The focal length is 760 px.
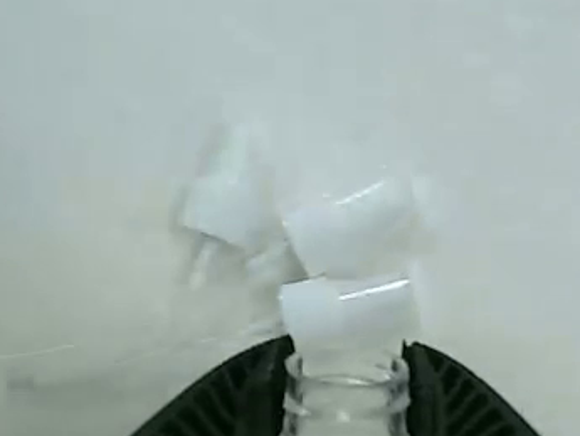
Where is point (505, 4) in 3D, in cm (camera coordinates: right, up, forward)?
(7.4, 7.3, 26.4)

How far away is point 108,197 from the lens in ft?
0.924

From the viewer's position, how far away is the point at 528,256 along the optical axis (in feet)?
0.812

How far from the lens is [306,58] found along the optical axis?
0.275m

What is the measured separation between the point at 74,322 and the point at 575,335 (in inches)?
6.84

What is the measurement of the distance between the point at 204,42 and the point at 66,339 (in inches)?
4.61

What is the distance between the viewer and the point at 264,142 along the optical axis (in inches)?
10.75

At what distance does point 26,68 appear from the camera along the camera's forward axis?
29.5 cm

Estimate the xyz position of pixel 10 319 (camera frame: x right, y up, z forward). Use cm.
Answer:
(-10.1, -3.7, 28.3)

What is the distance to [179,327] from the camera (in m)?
0.269

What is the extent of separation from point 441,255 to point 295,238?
0.050 metres

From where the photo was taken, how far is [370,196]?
0.261m

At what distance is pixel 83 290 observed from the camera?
27.9cm

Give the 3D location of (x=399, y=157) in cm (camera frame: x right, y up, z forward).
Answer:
(3.8, 2.1, 26.2)

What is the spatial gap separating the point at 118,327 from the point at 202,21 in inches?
4.49

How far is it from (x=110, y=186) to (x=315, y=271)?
8.2 centimetres

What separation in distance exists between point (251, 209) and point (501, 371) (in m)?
0.101

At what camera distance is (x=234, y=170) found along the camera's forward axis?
273 mm
